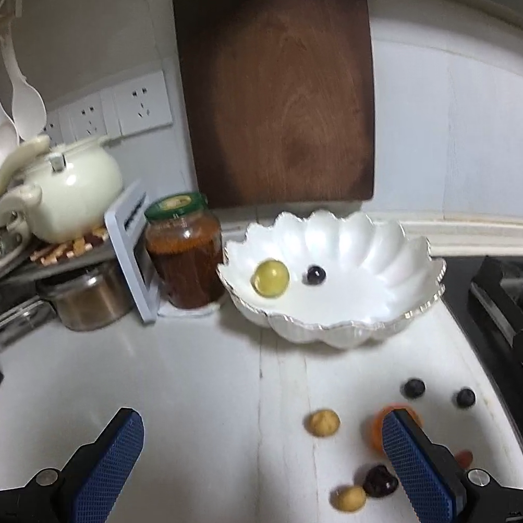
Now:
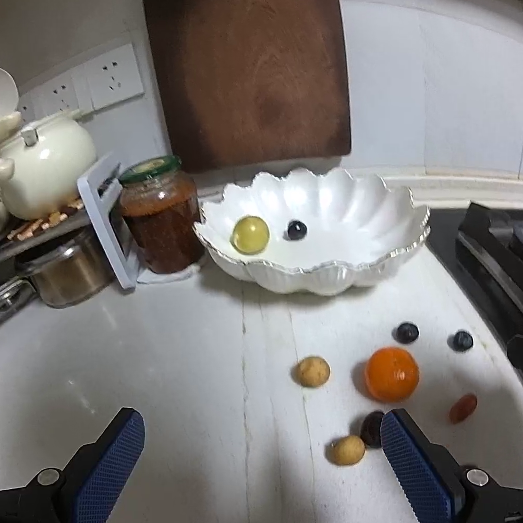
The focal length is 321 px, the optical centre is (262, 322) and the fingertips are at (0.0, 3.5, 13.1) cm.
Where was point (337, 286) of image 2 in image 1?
[352, 341]
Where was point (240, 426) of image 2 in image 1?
[252, 466]
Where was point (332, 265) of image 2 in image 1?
[349, 325]
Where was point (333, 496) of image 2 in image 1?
out of view
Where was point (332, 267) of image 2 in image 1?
[349, 327]
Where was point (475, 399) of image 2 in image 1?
[471, 455]
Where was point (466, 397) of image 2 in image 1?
[463, 453]
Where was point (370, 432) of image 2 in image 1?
[372, 482]
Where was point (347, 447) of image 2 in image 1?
[350, 497]
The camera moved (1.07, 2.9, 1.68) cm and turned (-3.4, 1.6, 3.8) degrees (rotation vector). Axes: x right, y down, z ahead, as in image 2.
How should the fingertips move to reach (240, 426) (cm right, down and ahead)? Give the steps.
Same point in image 1: (252, 466)
Lens distortion: too large to triangulate
Depth: about 24.9 cm
Right of the camera: about -1.8 cm
Down from the camera: about 8.4 cm
From the fingertips = (right, down, depth) - fingertips = (-1.8, 8.4, 24.9) - (0.0, 3.5, 13.1) = (-1.8, 4.9, 11.8) cm
If I closed now, would that point be between the fingertips? no
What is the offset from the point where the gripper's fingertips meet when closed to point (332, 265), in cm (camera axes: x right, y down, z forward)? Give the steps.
Same point in image 1: (349, 325)
Lens distortion: small
With the camera's turn undone = (349, 325) rotated by (3.4, -1.6, -3.8) degrees = (339, 301)
Disparity in y = 301 - 265 = 36 px
Pixels from centre = 301 - 322 = -21 px
Depth = (focal length * move down - pixels from centre * move ahead) / disparity = (321 * 2.9 - (-21) * 1.68) / 36 = (930.9 - (-35.28)) / 36 = 966.18 / 36 = 26.8 cm
Right of the camera: about 6.0 cm
Down from the camera: about -4.9 cm
From the fingertips = (right, down, depth) - fingertips = (6.0, -4.9, 26.8) - (0.0, 3.5, 13.1) = (6.0, -8.4, 13.7) cm
If I closed now, would that point be between the fingertips? no
